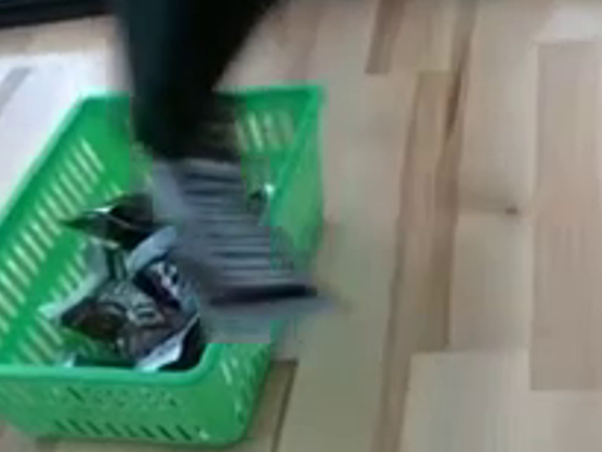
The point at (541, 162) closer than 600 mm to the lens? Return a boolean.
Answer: true
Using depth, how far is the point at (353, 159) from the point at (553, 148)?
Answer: 9.0 cm
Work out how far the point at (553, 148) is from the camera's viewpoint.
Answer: 41.1 cm
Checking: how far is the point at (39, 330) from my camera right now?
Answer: 37.9 cm
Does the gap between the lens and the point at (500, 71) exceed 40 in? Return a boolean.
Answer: false
